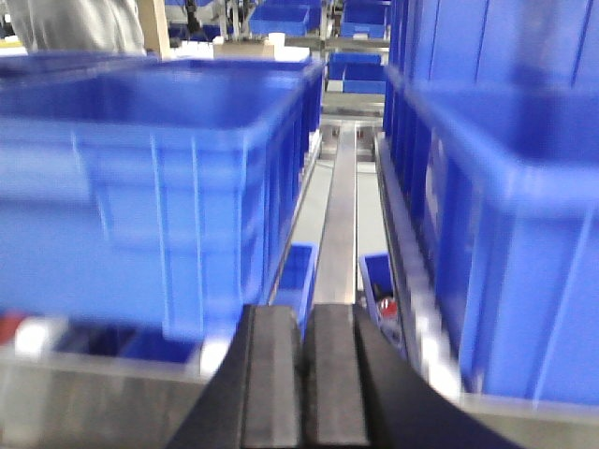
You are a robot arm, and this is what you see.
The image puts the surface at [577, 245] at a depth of 24.6 centimeters.
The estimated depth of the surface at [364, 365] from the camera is 9.1 centimeters.
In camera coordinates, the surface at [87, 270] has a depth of 35.2 centimeters.
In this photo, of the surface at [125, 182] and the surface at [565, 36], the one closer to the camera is the surface at [125, 182].
